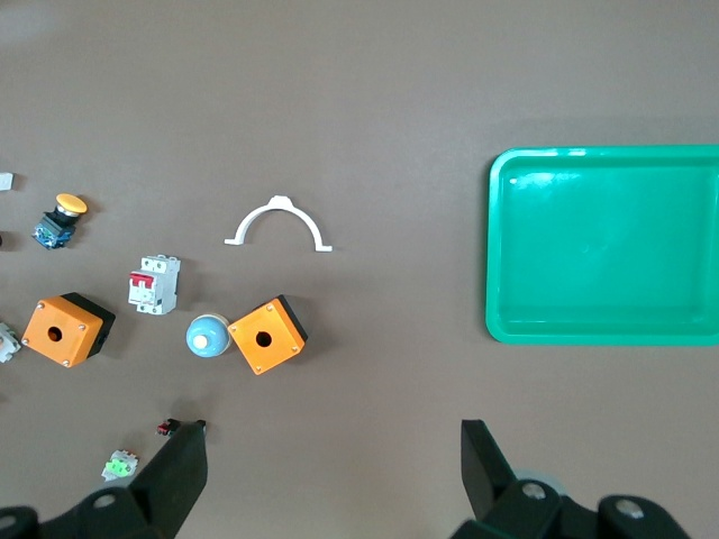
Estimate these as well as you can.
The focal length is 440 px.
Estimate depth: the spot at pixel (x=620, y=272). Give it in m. 0.598 meters
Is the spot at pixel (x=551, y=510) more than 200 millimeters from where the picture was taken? no
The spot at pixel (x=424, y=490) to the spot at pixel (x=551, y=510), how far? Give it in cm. 63.5 centimeters
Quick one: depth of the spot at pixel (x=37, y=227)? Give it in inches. 23.8 inches
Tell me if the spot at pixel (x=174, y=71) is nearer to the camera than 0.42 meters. no
